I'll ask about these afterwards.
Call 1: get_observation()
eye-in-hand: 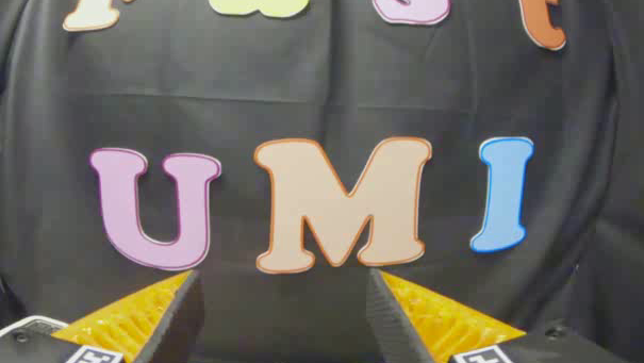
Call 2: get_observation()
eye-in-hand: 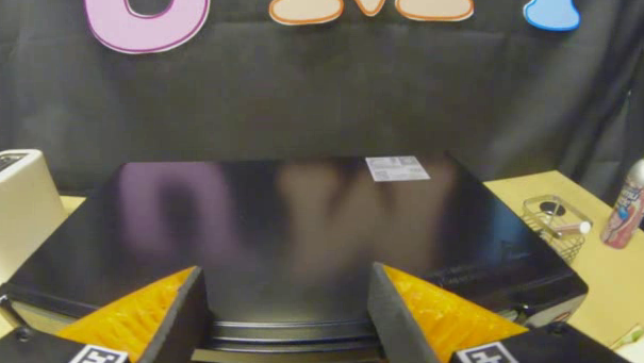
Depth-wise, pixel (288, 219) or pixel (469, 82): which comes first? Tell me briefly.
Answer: Pixel (288, 219), by the look of it.
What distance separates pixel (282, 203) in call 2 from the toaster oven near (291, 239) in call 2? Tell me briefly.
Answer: About 0.042 m.
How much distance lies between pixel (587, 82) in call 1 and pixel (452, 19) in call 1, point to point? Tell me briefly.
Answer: Looks like 0.482 m.
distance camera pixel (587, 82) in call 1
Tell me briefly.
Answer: 0.741 m.
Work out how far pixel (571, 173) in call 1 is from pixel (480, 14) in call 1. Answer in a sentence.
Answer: I'd say 0.523 m.
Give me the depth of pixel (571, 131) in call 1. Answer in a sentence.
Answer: It's roughly 0.756 m from the lens.
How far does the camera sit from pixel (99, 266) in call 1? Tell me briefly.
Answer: About 0.643 m from the camera.
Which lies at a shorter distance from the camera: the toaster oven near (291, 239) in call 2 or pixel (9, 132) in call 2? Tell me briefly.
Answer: The toaster oven near (291, 239) in call 2, it seems.
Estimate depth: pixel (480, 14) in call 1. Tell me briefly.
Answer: Around 0.691 m.
